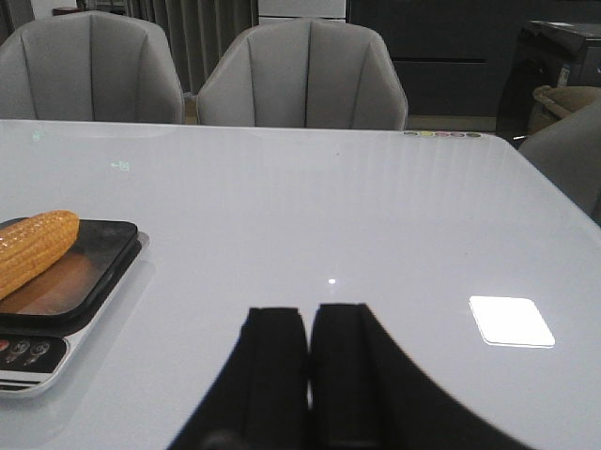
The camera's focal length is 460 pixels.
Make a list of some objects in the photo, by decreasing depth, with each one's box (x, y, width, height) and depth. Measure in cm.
- gray upholstered chair: [0, 11, 184, 113], 114.0 cm
- gray upholstered chair: [197, 19, 211, 110], 112.8 cm
- gray upholstered chair: [519, 99, 82, 125], 72.2 cm
- white square: [469, 296, 86, 52], 39.5 cm
- yellow corn cob: [0, 211, 79, 88], 35.7 cm

